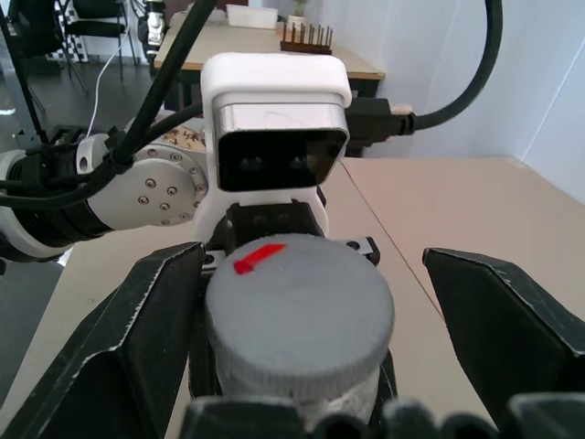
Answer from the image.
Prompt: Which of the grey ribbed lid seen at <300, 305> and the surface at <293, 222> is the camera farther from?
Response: the surface at <293, 222>

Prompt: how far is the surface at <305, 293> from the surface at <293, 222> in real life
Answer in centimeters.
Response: roughly 5.8 centimetres

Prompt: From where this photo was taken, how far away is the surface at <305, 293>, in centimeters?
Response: roughly 8.8 centimetres

